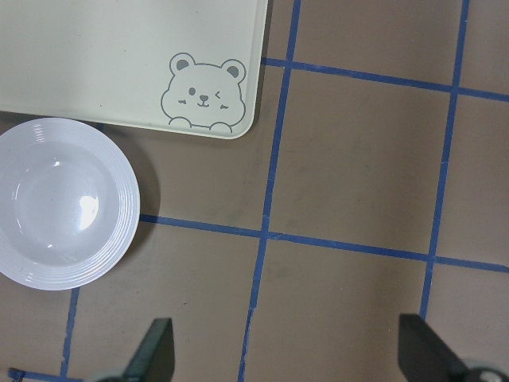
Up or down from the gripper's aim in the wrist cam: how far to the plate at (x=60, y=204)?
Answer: Looks like 0.002 meters up.
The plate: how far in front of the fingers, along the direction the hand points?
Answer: 0.344 meters more.
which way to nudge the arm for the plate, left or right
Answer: Going by the photo, left.
